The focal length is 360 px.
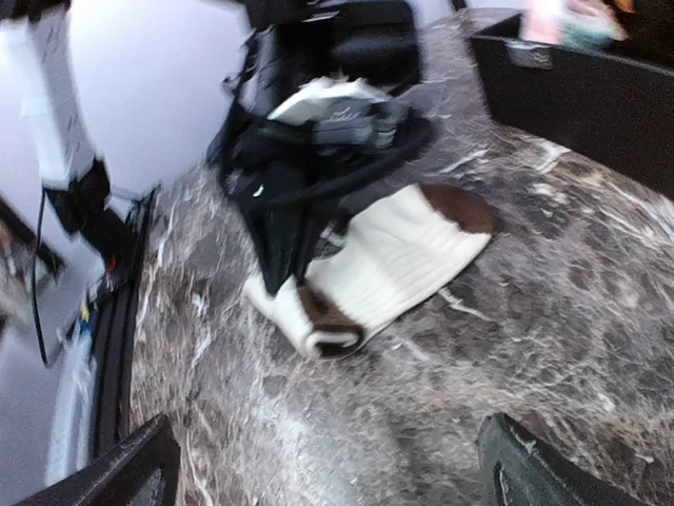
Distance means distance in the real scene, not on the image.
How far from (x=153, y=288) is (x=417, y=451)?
30.8 centimetres

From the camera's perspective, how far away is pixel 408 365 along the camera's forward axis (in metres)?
0.166

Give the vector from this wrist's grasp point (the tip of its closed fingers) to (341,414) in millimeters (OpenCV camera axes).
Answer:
(7, 26, 70)

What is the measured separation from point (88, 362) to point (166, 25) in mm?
538

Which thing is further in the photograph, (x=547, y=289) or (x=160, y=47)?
(x=160, y=47)

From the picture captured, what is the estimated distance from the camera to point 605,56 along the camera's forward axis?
0.131 metres

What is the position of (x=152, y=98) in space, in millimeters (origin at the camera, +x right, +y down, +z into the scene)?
(-313, -277, 553)

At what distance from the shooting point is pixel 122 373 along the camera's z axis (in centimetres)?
26.9

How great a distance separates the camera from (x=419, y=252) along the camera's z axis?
0.208 metres

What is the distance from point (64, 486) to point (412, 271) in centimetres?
18.7

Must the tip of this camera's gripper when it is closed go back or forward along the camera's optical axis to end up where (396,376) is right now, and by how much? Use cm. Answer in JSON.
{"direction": "forward", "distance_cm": 7.1}

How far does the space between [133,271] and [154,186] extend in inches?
11.72

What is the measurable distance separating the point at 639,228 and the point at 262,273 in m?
0.225

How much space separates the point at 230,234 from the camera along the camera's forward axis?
339 mm

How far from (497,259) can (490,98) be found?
15.4cm

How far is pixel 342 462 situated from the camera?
0.478 ft

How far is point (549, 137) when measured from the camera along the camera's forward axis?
21.8 centimetres

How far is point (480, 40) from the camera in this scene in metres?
0.215

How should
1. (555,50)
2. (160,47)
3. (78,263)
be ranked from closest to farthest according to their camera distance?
(555,50), (160,47), (78,263)

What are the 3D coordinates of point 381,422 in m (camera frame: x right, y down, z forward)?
(0.025, 0.077, 0.151)

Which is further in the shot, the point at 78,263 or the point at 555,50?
the point at 78,263

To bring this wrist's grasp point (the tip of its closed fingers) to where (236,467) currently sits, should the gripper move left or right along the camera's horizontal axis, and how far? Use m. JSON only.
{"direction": "left", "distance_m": 0.049}

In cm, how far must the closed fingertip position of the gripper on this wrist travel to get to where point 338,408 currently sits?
7.7

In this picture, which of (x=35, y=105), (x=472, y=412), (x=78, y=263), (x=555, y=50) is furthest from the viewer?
(x=78, y=263)

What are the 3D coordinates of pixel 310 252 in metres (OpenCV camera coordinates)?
(-0.010, -0.001, 0.217)

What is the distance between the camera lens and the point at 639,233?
5.58 inches

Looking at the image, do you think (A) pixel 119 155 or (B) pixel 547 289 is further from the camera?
(A) pixel 119 155
